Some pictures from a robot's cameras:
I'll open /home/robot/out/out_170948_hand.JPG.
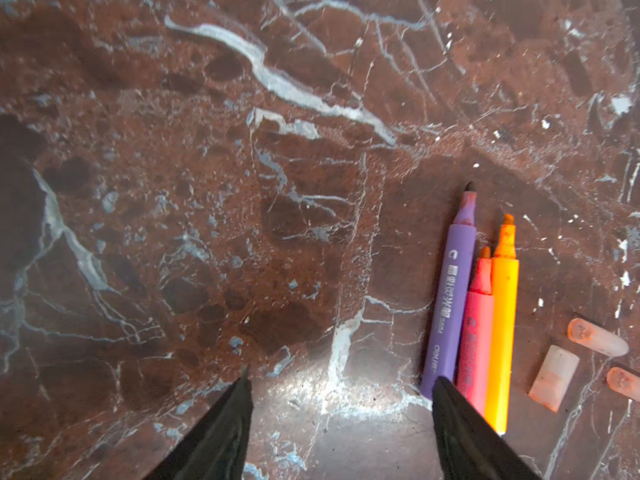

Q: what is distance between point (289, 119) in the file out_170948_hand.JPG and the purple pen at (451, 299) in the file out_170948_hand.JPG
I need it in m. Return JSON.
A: {"answer_m": 0.127}
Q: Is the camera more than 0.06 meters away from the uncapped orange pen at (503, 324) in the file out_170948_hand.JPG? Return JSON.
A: {"answer": true}
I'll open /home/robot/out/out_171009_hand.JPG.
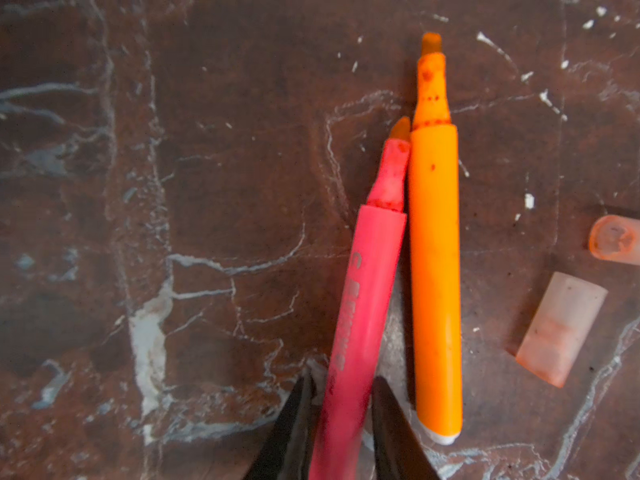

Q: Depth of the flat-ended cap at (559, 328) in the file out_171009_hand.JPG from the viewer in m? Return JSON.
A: {"answer_m": 0.087}
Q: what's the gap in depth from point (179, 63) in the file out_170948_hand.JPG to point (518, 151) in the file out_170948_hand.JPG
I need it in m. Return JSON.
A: {"answer_m": 0.033}
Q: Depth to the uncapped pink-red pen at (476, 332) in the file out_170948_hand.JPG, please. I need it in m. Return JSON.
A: {"answer_m": 0.148}
